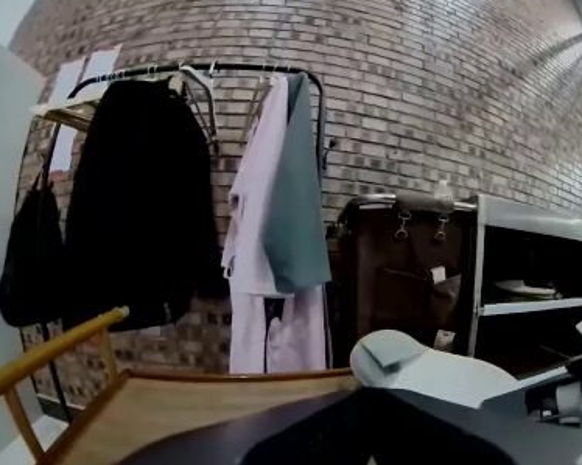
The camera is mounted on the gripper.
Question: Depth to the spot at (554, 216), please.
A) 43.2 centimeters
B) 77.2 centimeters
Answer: A

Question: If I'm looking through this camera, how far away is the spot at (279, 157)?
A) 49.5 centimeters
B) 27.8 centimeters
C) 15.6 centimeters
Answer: A

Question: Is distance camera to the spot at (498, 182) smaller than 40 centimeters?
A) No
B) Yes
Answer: A

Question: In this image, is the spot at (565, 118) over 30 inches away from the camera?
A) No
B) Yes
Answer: B

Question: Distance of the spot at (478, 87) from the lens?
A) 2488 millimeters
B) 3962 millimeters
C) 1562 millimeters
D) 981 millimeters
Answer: D

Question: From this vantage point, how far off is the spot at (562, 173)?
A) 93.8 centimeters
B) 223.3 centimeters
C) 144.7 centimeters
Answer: A

